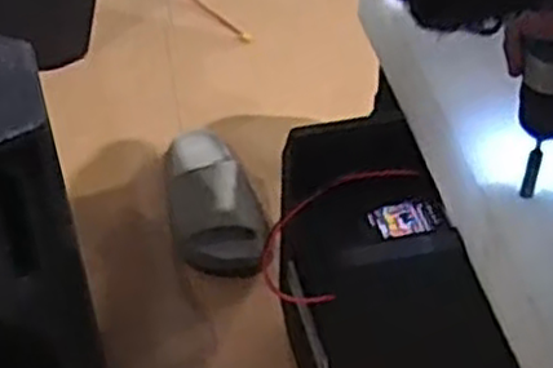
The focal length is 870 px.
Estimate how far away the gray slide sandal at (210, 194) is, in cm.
117.0
